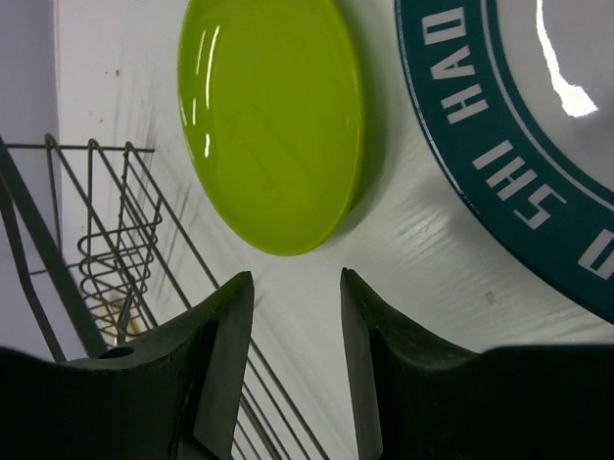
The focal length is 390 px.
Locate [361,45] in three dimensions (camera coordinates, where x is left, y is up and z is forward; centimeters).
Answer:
(-2.3, 7.6, 16.0)

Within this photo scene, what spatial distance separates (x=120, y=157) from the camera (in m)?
0.409

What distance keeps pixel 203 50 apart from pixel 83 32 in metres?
0.251

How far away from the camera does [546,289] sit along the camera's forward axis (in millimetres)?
131

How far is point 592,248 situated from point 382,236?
0.281ft

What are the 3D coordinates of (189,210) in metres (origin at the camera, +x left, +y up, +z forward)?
(0.098, 0.016, 0.323)

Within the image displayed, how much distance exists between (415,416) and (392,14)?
144 mm

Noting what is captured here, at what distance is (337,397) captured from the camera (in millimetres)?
238

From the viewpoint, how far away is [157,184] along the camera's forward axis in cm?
33.4

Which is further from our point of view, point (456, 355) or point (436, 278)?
point (436, 278)

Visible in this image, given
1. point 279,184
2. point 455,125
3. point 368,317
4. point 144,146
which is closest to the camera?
point 368,317

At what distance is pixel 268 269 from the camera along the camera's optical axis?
0.257 m

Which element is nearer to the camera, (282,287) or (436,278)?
(436,278)

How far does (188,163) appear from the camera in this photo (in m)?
0.302

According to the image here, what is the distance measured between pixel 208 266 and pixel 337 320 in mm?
146

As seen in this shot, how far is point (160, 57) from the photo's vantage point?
0.290 metres

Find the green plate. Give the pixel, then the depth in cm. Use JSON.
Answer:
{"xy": [274, 111], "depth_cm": 20.8}

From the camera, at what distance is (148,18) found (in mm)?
288
